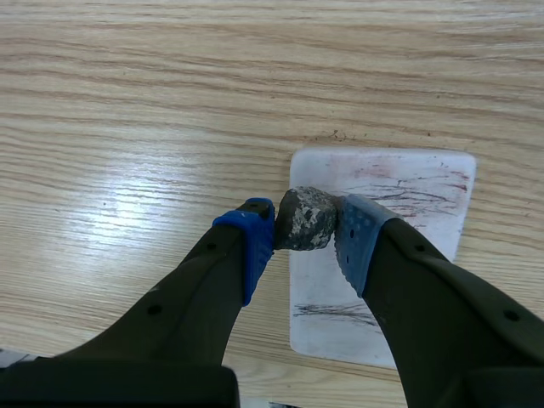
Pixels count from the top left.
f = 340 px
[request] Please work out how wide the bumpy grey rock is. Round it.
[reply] 2 cm
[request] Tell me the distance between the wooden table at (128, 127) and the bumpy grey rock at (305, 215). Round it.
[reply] 8 cm
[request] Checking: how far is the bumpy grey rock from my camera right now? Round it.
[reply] 12 cm
